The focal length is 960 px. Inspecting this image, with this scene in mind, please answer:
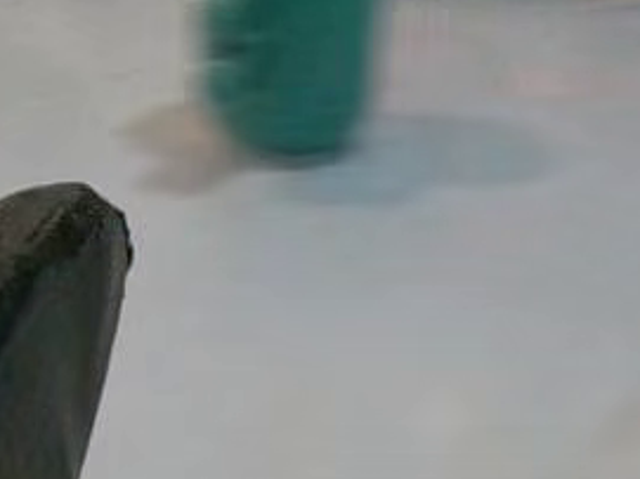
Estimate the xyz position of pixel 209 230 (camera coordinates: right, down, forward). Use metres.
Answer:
(-0.039, -0.004, 0.340)

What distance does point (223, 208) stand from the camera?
1.161 feet

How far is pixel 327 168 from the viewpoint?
15.42 inches

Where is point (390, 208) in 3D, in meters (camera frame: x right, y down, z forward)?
(0.026, -0.012, 0.361)

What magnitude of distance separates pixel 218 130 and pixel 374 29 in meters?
0.09

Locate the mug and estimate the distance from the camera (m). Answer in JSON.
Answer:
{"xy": [294, 24], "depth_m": 0.355}

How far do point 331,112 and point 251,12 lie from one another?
0.05m

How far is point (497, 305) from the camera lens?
0.30 metres

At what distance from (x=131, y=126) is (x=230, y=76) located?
7.5 cm

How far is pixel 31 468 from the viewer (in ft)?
0.25

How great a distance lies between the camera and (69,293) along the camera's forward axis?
0.08 meters

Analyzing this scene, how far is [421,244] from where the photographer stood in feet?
1.10

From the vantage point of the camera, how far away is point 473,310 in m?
0.30

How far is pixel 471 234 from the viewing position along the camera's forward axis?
0.35 m
